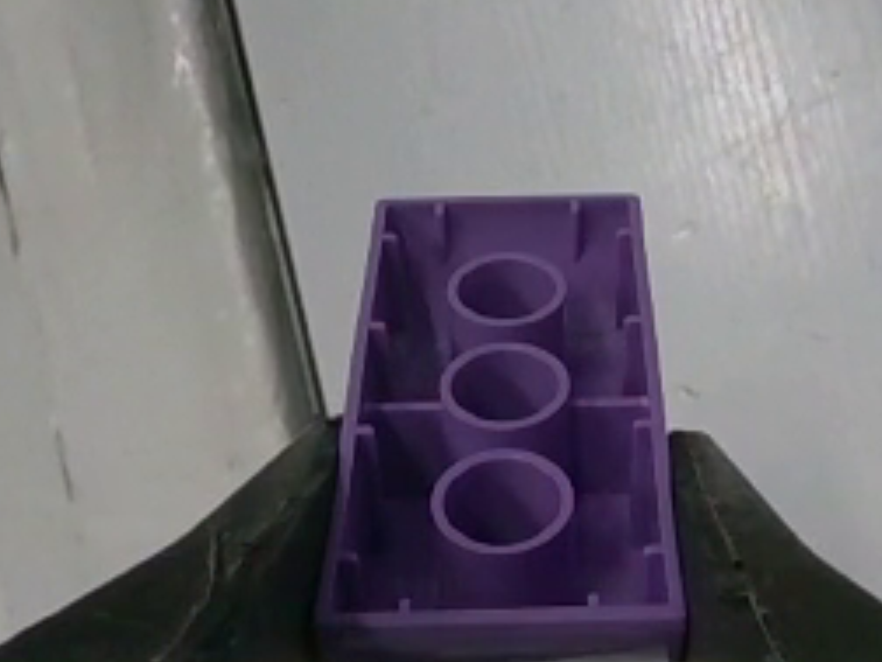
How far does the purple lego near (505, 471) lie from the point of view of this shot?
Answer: 5.0 in.
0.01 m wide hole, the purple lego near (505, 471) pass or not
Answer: Nope.
